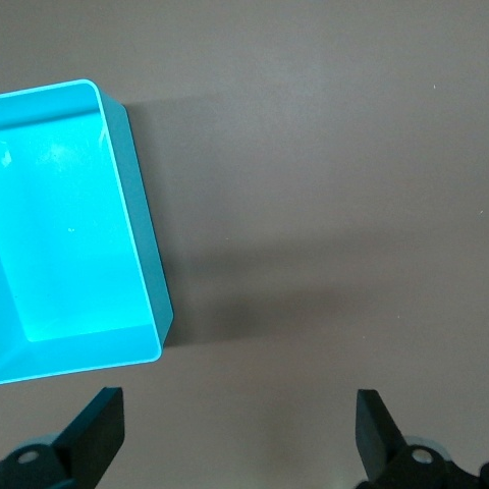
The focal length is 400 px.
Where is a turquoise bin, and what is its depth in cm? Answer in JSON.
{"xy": [52, 285], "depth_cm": 55.2}
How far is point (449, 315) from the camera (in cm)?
56.0
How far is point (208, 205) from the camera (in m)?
0.53
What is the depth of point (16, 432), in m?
0.61
